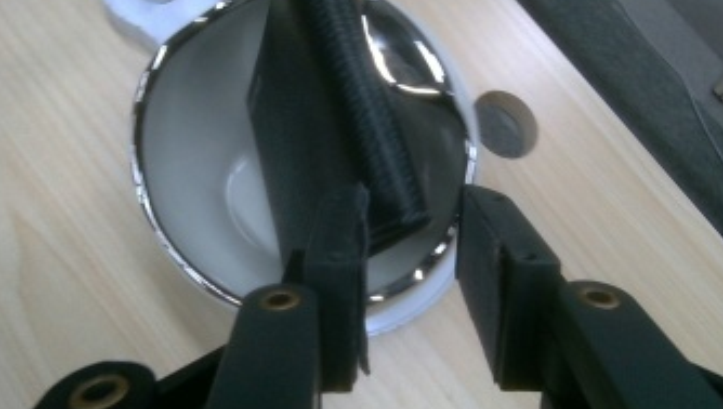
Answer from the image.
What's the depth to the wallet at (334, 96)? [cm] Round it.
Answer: 13 centimetres
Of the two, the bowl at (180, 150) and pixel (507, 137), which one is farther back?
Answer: Pixel (507, 137)
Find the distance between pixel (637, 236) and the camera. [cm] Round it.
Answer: 32 centimetres
